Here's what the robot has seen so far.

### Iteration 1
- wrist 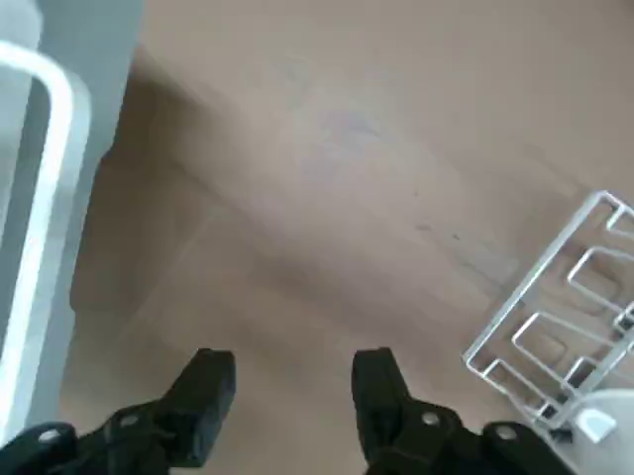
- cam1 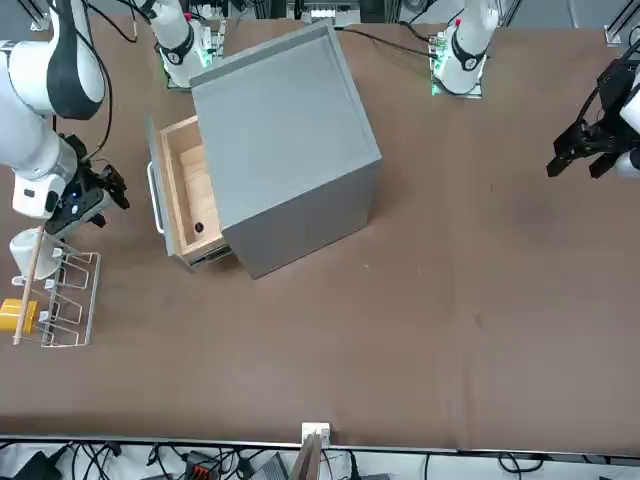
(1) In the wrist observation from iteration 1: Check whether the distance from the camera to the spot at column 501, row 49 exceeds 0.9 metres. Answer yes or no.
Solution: No.

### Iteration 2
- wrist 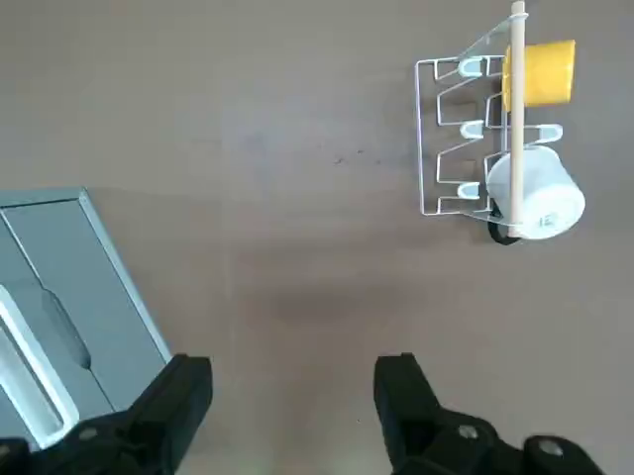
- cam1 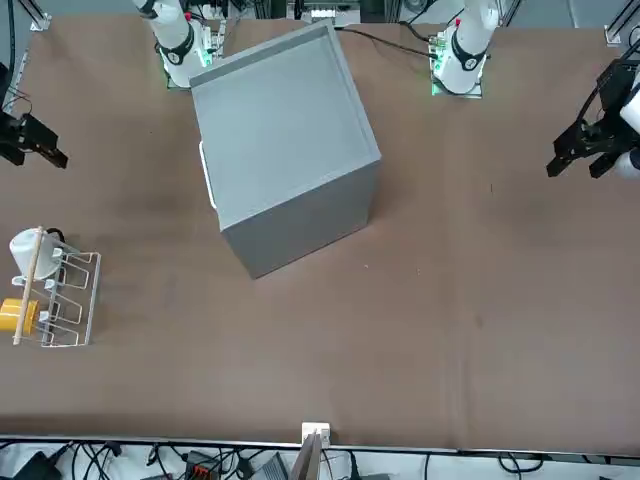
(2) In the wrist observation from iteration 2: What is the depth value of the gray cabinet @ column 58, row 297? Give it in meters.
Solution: 0.456 metres.
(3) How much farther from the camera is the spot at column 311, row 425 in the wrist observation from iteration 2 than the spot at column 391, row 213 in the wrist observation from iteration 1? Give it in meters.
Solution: 0.269 metres.
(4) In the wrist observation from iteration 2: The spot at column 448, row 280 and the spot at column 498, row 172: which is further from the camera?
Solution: The spot at column 448, row 280.
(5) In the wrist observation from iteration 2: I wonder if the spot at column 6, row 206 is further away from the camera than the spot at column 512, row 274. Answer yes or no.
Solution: No.
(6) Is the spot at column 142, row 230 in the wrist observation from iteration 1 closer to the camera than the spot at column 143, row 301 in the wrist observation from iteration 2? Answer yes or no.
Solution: Yes.
